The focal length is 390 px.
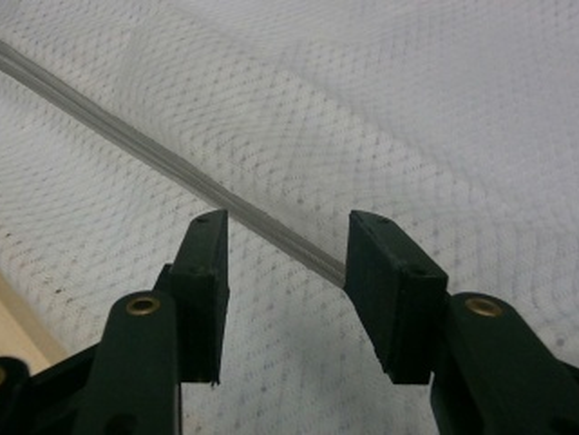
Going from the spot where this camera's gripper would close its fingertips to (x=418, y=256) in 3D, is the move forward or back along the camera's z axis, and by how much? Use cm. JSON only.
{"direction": "back", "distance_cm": 3.1}

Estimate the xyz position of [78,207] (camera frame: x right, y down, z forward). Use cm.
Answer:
(-9.6, -0.5, 17.0)

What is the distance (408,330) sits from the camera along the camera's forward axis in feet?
0.251

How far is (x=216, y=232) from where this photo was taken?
0.293 ft

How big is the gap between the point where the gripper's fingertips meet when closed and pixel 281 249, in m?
0.040

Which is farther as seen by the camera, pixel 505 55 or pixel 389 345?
pixel 505 55

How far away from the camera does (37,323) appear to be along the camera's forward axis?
6.27 inches

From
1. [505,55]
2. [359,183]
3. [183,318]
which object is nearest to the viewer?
[183,318]

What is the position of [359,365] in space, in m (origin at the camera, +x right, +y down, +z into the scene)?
(0.023, 0.048, 0.131)

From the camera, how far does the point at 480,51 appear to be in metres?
0.213

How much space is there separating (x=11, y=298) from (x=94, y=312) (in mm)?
57

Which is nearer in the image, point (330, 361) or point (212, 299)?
point (212, 299)

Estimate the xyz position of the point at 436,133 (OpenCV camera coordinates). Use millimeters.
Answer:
(67, -38, 185)

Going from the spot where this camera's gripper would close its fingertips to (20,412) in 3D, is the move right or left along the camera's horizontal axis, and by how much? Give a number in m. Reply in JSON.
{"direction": "left", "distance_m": 0.036}

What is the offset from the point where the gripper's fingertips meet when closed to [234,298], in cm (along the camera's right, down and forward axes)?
(-1.9, 2.4, 3.3)

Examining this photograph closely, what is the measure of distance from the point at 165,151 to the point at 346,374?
0.393 feet

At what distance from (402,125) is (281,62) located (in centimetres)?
7.6

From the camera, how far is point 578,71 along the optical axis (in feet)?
0.662

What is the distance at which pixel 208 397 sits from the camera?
12.8 centimetres

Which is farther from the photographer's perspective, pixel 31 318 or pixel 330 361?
pixel 31 318

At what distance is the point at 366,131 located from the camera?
6.68 inches

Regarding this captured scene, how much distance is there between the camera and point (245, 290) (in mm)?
146

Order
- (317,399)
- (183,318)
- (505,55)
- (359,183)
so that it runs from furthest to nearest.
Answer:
(505,55), (359,183), (317,399), (183,318)

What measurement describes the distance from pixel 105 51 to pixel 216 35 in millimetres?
61

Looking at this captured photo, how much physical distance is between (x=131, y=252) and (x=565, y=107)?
0.668 ft

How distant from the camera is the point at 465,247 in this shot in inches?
5.70

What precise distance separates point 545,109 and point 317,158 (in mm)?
112
